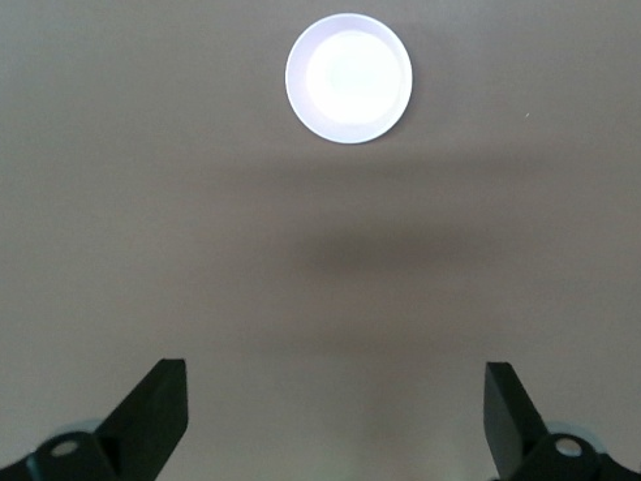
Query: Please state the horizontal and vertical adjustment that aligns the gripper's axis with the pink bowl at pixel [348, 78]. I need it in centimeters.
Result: left: 1, up: 13
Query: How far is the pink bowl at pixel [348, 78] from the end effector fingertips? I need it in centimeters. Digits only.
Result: 38
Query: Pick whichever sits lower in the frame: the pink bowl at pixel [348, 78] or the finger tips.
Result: the finger tips
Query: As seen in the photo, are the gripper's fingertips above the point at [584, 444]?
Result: yes
